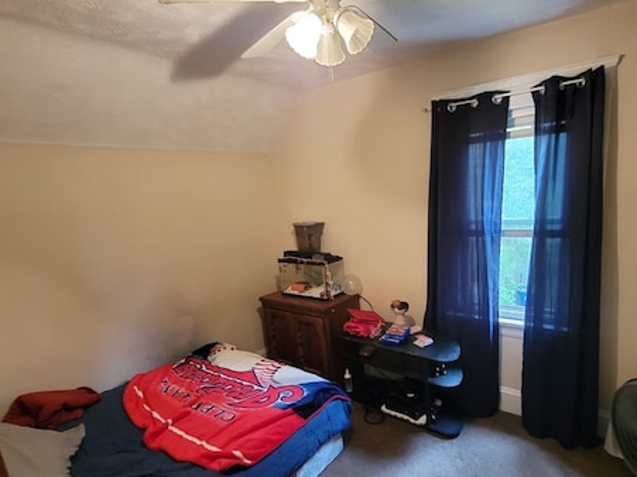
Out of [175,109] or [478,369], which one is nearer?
[478,369]

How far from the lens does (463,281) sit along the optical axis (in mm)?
2225

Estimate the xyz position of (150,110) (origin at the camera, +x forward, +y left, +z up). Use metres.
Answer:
(2.52, 1.03, 0.79)

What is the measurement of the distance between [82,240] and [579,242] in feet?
9.59

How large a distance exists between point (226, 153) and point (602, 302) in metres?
2.89

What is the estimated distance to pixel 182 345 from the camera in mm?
2907

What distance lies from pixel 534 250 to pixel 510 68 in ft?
3.44

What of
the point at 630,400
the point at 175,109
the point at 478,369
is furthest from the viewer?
the point at 175,109

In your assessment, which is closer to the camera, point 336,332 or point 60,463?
point 60,463

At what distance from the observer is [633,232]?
1.70 metres

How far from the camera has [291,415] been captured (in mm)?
1872

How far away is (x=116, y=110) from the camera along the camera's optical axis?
241 cm

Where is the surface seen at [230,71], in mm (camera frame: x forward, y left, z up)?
(2476, 523, 1037)

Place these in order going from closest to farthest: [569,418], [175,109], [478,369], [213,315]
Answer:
[569,418] → [478,369] → [175,109] → [213,315]

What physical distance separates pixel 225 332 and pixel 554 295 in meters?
2.52

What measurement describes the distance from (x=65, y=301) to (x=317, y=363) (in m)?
1.67

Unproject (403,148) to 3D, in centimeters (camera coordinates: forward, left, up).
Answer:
(251, -61, 61)

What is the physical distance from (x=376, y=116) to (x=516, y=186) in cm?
109

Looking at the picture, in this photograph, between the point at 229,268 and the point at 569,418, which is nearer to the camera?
the point at 569,418

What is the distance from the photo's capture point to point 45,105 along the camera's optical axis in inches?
85.6

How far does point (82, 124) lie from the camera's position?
237cm

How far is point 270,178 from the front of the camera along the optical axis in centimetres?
347

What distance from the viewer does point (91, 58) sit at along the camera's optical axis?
6.80 ft
